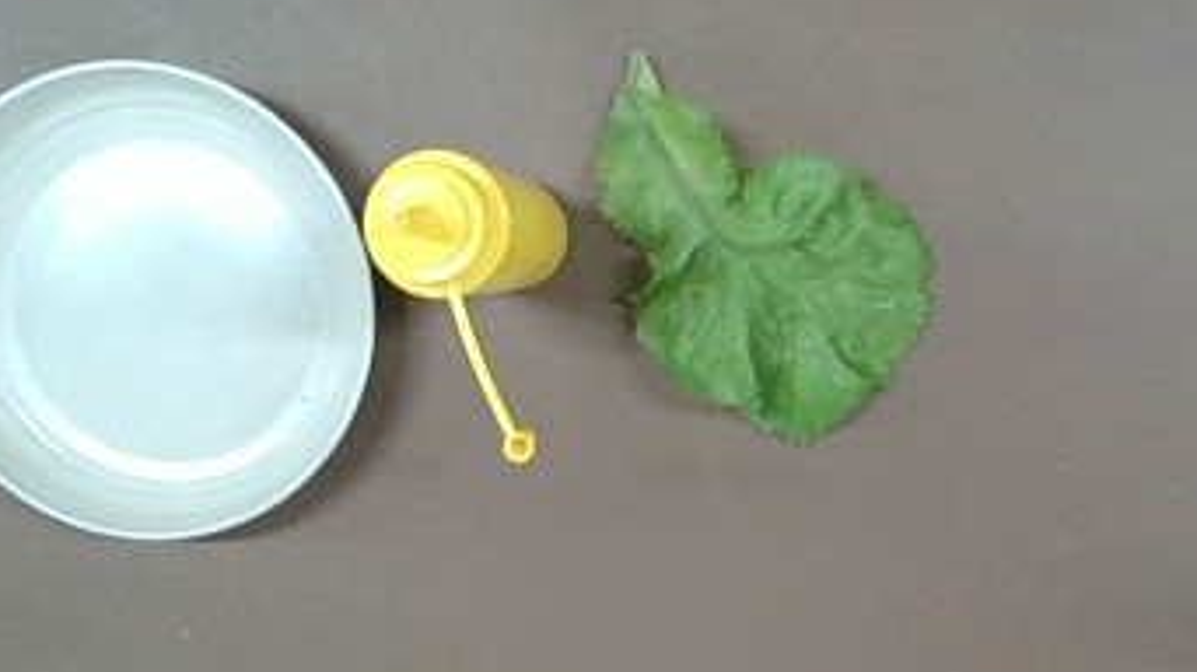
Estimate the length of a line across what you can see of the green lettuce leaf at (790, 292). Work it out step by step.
Physical span ≈ 14.5 cm
Opposite edges: (598, 188), (903, 353)
Span in the image = √((903 - 598)² + (353 - 188)²) = 347 px
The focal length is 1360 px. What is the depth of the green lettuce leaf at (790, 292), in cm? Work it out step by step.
Distance from the camera = focal length · physical span / span in the image = 1360 · 14.5 / 347 = 56.8 cm
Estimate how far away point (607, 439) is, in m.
0.591
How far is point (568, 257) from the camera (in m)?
0.581
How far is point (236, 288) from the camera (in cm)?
57.7
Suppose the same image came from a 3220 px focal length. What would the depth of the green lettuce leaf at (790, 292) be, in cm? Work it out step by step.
Distance from the camera = focal length · physical span / span in the image = 3220 · 14.5 / 347 = 134.6 cm
